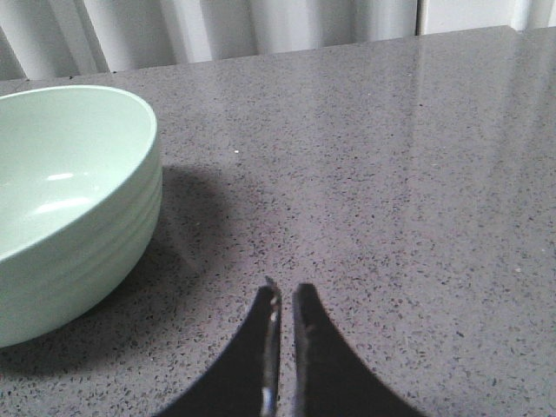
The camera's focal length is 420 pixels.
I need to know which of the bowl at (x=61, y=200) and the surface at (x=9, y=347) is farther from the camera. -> The bowl at (x=61, y=200)
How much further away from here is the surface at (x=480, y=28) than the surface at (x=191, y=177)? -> 199mm
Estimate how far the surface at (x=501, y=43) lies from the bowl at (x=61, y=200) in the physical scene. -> 521mm
